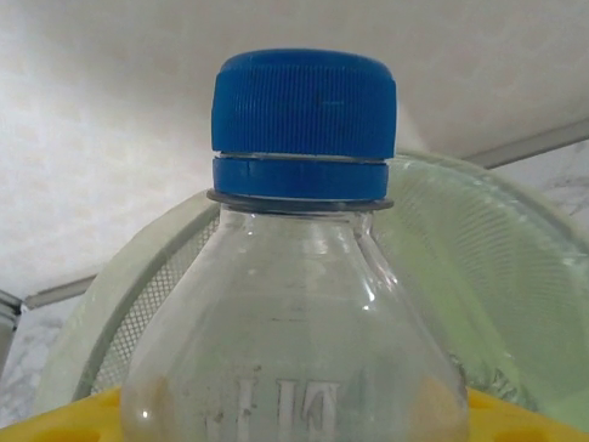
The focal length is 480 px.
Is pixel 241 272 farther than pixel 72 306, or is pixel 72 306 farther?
pixel 72 306

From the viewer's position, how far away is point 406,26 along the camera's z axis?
1.411 ft

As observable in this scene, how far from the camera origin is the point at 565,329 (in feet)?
0.68

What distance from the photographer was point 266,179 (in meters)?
0.08

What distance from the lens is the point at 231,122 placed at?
7.7cm

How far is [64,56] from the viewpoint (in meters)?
0.44

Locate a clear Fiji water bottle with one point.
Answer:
(295, 328)

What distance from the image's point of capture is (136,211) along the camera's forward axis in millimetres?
643

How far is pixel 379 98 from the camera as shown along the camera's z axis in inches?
3.10

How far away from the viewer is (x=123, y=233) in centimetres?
68.6

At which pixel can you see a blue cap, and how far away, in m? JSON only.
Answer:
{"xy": [304, 103], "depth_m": 0.074}

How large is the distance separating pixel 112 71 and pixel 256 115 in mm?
436

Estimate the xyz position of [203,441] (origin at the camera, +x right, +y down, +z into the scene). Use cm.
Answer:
(-1.2, 2.9, 6.1)

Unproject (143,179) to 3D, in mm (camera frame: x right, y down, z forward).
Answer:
(-186, -52, 586)

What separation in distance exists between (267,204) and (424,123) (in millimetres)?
486

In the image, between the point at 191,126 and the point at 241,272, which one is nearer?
the point at 241,272

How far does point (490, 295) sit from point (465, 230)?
6.7 cm

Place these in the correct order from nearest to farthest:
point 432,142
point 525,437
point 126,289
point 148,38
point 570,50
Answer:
1. point 525,437
2. point 126,289
3. point 148,38
4. point 570,50
5. point 432,142
